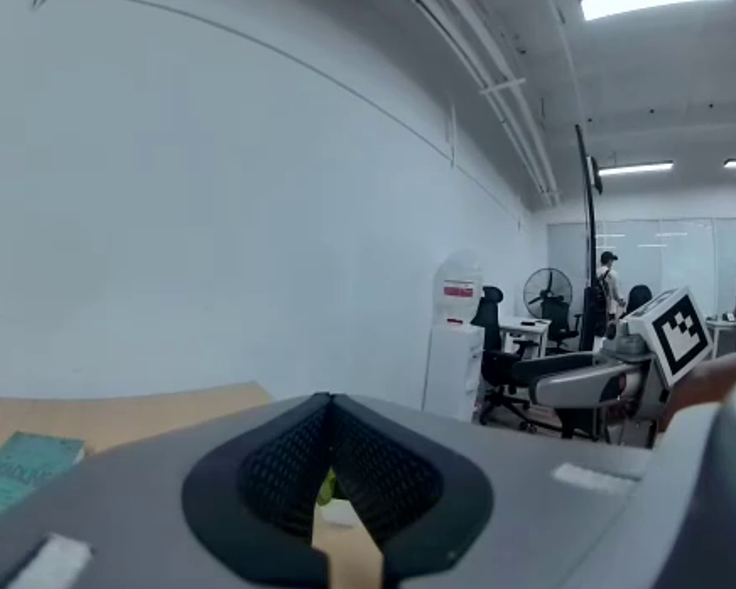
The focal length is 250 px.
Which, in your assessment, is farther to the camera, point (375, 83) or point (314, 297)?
point (375, 83)

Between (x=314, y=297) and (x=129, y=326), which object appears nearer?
(x=129, y=326)

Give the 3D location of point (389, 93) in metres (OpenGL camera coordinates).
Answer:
(0.167, 1.206, -1.296)

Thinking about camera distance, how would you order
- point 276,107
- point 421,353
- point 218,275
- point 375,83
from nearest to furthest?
point 218,275, point 276,107, point 375,83, point 421,353

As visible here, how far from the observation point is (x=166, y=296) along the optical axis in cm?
61.0

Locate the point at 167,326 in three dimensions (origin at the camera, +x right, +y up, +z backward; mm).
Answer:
(-591, -106, -619)

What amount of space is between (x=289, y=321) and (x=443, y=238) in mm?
1286

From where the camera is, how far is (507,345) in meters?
2.43

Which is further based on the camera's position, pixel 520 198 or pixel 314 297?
pixel 520 198

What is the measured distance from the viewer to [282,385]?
0.93 meters

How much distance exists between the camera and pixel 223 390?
2.296ft

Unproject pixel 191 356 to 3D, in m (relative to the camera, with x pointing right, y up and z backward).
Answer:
(-0.547, -0.207, -0.676)

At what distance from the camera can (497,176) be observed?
9.083 ft

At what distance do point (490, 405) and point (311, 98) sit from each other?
2552mm

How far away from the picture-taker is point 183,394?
0.62 m

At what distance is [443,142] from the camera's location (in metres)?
1.78

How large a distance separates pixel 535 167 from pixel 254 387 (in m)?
3.81

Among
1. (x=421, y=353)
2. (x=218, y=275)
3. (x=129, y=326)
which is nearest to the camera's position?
(x=129, y=326)

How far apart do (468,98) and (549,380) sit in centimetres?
307.3

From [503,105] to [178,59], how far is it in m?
2.40

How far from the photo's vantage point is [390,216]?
1338mm

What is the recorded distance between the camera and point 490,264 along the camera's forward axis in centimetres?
257.5

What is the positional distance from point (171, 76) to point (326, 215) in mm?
785
